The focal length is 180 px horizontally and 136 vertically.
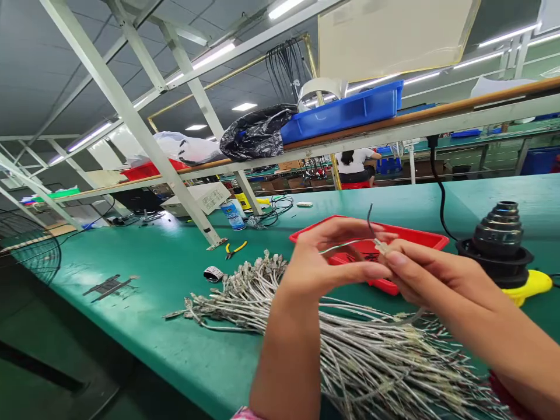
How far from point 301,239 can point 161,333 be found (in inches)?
21.06

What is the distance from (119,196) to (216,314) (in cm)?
217.2

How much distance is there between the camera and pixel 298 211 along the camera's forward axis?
109.8cm

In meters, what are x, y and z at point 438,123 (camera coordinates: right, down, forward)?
(0.269, -0.196, 0.298)

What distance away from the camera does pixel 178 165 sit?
2.282 ft

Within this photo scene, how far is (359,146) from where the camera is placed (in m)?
0.374

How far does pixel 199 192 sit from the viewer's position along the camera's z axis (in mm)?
1486

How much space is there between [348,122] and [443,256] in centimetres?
34.1

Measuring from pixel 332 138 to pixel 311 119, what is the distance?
6.7cm

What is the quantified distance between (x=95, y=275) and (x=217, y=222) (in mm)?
682

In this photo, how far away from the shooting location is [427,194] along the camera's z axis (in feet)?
3.396

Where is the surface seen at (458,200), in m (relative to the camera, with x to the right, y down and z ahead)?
(0.825, -0.058, 0.815)

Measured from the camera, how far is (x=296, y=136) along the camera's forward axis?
1.310 feet

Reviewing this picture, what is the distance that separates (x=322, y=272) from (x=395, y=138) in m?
0.369

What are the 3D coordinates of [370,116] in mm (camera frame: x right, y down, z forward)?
(163, -223, 320)

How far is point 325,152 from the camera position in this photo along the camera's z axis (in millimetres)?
411

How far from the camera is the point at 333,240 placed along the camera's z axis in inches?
7.72

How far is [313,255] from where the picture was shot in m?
0.168
